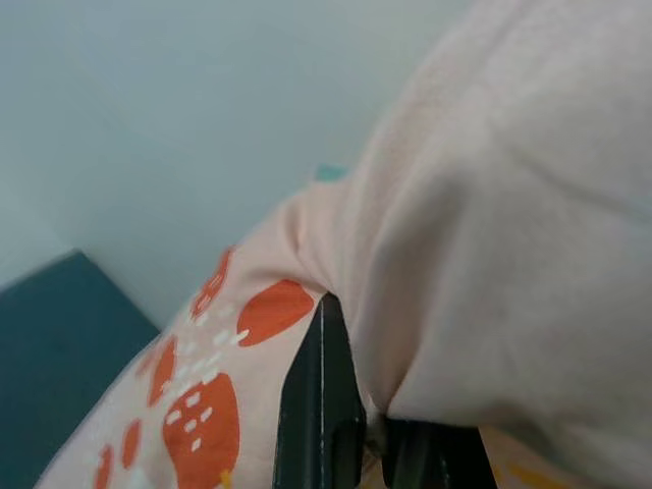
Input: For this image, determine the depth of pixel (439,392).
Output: 6.6 cm
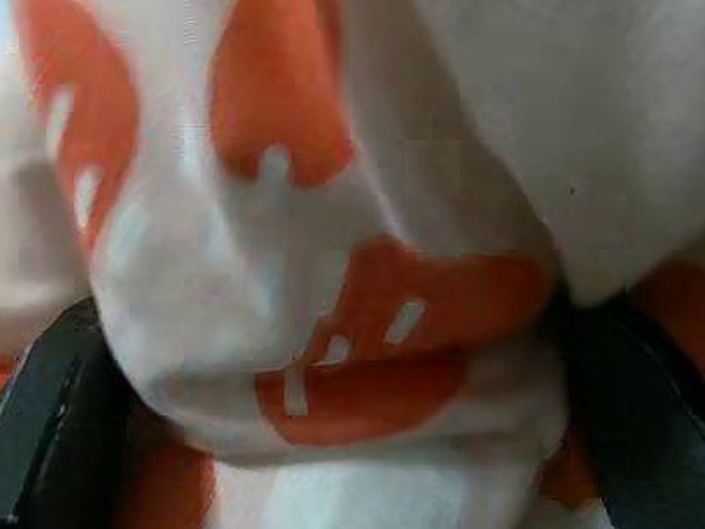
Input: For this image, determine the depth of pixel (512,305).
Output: 8.4 cm
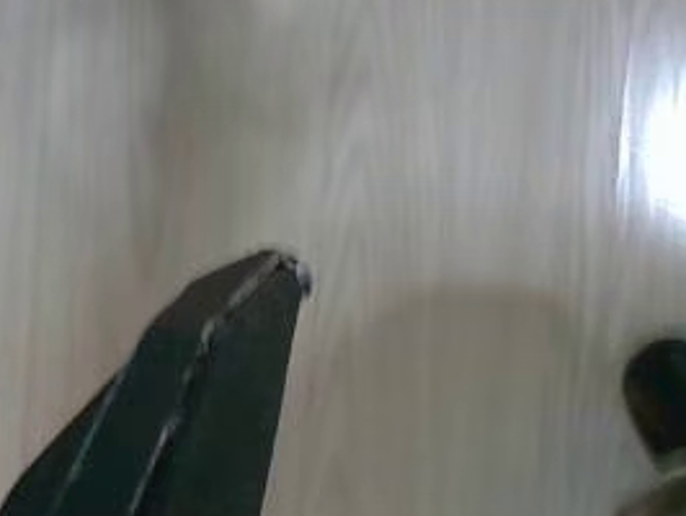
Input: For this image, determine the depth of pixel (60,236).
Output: 70.9 cm
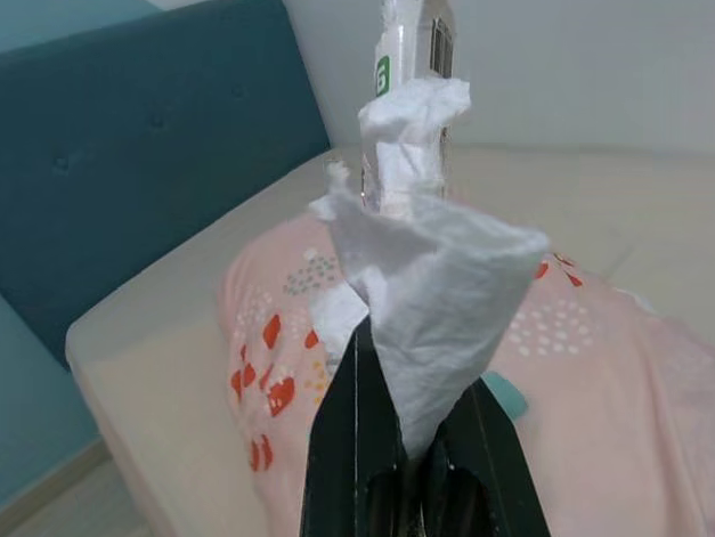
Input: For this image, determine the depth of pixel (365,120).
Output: 7.9 cm
